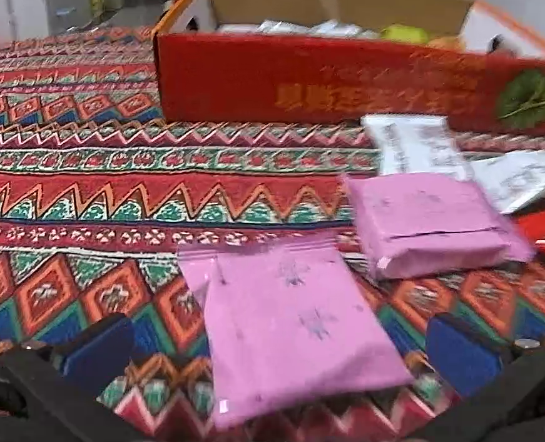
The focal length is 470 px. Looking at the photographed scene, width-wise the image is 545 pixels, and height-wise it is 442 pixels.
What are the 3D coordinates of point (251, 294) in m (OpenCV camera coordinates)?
(-0.008, 0.029, 0.185)

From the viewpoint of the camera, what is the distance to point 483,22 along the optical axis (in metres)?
0.452

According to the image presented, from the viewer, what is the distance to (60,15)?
2.459m

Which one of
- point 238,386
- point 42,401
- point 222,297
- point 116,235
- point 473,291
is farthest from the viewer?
point 116,235

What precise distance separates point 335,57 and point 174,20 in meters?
0.141

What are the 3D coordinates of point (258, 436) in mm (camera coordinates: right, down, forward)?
(-5, 78, 156)

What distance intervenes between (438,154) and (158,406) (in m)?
0.228

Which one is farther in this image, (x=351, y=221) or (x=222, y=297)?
(x=351, y=221)

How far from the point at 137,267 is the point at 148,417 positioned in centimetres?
8.2

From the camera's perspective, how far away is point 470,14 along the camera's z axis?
48.1 centimetres

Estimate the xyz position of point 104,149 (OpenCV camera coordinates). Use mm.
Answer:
(-117, -49, 309)

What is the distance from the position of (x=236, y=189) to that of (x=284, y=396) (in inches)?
5.88

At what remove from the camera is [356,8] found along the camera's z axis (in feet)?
1.610

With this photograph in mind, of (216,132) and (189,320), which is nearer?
(189,320)

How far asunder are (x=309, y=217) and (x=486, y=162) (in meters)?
0.130

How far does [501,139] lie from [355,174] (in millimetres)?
141

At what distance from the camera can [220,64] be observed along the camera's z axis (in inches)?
12.24

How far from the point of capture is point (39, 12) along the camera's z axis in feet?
7.465

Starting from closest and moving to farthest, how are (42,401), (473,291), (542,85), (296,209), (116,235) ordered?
(42,401) < (473,291) < (116,235) < (296,209) < (542,85)

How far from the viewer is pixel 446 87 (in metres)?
0.319

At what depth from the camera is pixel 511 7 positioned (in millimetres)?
1177

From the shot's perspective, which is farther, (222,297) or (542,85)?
(542,85)

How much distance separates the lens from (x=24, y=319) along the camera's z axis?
192mm
